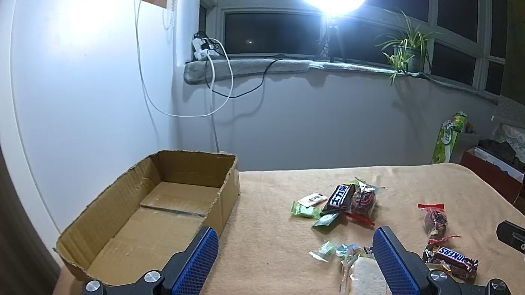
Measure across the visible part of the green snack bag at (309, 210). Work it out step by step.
True size ≈ 4.3 cm
Opposite edges: (291, 207), (320, 212)
Apparent size = √((320 - 291)² + (212 - 207)²) = 29 px
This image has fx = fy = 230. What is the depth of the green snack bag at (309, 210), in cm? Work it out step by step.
Distance from the camera = focal length × true size / apparent size = 230 × 4.3 / 29 = 34.1 cm
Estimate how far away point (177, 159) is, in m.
0.358
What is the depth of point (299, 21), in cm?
130.3
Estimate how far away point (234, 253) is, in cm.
25.7
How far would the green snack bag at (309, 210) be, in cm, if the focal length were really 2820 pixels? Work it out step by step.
Distance from the camera = focal length × true size / apparent size = 2820 × 4.3 / 29 = 418.1 cm
